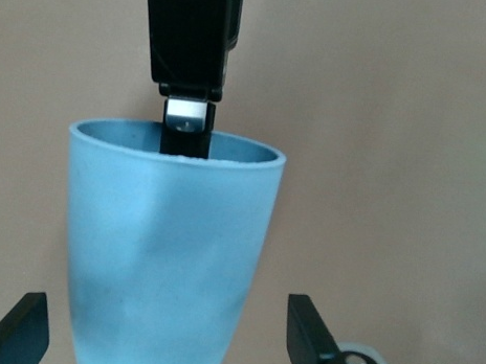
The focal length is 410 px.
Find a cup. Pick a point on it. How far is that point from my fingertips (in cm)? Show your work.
Where the fingertips would meet: pixel (167, 318), depth ≈ 16.4 cm
Cup: pixel (167, 229), depth ≈ 14.6 cm
Ahead = object depth − fingertip depth = 14.6 − 16.4 = -1.8 cm
Right of the fingertips ≈ 0.1 cm
Down from the fingertips ≈ -3.9 cm
Total distance = √(ahead² + right² + down²) = √((-1.8)² + 0.1² + (-3.9)²) = 4.3 cm
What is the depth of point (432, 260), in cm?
53.6
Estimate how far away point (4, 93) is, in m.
0.512
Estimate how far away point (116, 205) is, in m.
0.145
